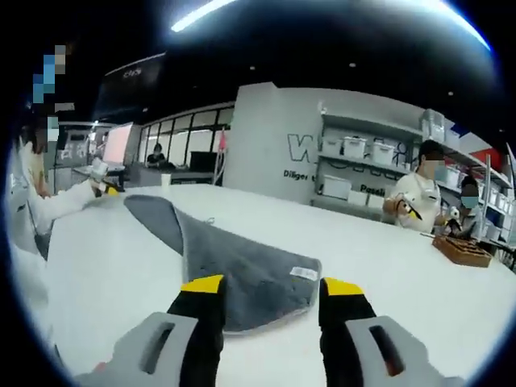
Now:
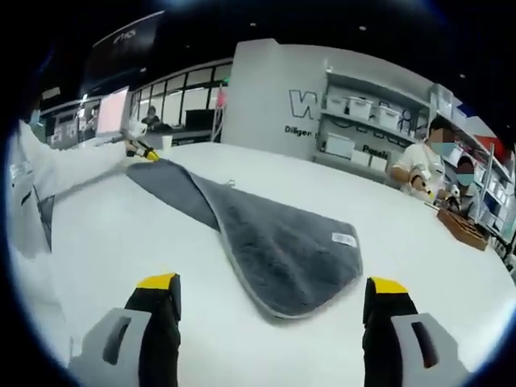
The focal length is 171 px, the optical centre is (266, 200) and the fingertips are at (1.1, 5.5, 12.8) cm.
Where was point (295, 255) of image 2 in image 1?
[242, 282]
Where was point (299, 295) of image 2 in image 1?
[234, 316]
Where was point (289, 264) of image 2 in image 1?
[233, 288]
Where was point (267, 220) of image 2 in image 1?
[228, 252]
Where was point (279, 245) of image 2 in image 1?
[230, 272]
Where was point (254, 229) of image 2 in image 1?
[210, 256]
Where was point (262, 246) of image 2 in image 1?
[213, 271]
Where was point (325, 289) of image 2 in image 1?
[262, 315]
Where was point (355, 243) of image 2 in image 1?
[316, 277]
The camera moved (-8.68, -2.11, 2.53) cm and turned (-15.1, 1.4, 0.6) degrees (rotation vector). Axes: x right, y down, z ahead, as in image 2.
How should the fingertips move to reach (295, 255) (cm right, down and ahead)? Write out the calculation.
In image 1: (242, 282)
Lens distortion: small
Corrected for the turn = (242, 282) rotated by (15.1, -1.4, -0.6) degrees = (240, 232)
Parallax in x = 240 - 295 = -55 px
Pixels from centre = 240 - 266 = -26 px
Depth = (focal length * move right - pixels from centre * move ahead) / parallax = (171 * (-8.68) - (-26) * 2.53) / (-55) = (-1484.28 - (-65.78)) / (-55) = -1418.5 / (-55) = 25.8 cm
Right of the camera ≈ 4.5 cm
Down from the camera ≈ 8.7 cm
From the fingertips = (right, down, depth) - fingertips = (4.5, 8.7, 25.8) - (1.1, 5.5, 12.8) = (3.4, 3.2, 13.0) cm
Between the fingers? no
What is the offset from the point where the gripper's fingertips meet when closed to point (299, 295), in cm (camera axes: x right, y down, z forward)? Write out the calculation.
In image 1: (234, 316)
Lens distortion: too large to triangulate
Depth ≈ 18.4 cm
Right of the camera ≈ 4.0 cm
Down from the camera ≈ 11.6 cm
From the fingertips = (right, down, depth) - fingertips = (4.0, 11.6, 18.4) - (1.1, 5.5, 12.8) = (2.9, 6.1, 5.6) cm
Between the fingers? no
